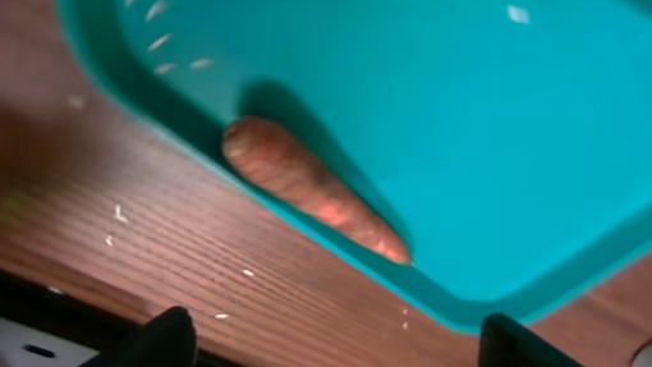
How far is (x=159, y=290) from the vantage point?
0.794ft

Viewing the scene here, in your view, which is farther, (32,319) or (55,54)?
(32,319)

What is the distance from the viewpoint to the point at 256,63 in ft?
0.565

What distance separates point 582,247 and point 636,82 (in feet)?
0.340

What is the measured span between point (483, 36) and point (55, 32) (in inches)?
6.74

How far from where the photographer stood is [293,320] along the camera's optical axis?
0.264 m

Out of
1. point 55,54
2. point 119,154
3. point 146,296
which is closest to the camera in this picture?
point 55,54

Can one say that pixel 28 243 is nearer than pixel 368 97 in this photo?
No

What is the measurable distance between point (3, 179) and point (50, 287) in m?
0.070

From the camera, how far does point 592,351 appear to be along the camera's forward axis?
1.025ft

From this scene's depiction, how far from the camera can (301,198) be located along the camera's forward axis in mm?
181

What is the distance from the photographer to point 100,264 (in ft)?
0.746

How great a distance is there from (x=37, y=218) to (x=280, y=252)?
0.399 feet

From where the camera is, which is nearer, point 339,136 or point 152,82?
point 152,82

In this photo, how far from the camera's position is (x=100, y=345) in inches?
9.27

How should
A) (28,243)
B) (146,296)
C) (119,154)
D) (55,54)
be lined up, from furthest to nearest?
(146,296) > (28,243) > (119,154) > (55,54)

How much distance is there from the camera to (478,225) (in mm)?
230

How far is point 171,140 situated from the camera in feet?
0.556

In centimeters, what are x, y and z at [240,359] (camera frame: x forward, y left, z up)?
(28.1, 5.7, -11.9)

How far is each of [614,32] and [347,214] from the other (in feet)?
0.466

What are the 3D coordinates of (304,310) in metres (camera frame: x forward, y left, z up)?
(0.260, 0.013, -0.079)

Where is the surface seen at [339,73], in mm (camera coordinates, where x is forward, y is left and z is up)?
(177, -6, 47)

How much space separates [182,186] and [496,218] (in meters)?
0.168
